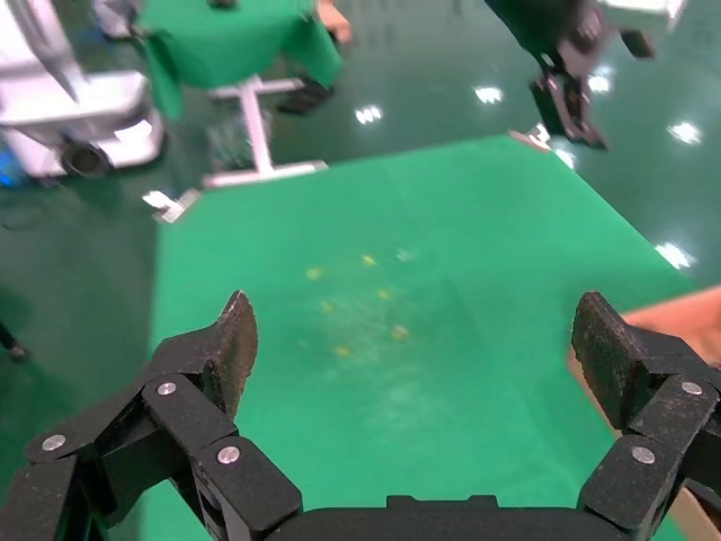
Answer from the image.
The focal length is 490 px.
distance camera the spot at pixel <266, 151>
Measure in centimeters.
About 193.1cm.

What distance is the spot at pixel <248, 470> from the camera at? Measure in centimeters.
About 7.9cm.

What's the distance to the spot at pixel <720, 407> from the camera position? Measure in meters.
About 0.094m.

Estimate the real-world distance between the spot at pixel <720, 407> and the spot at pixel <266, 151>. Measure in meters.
About 1.950m.

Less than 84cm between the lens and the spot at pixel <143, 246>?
Nope.

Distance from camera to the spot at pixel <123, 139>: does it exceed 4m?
Nope.

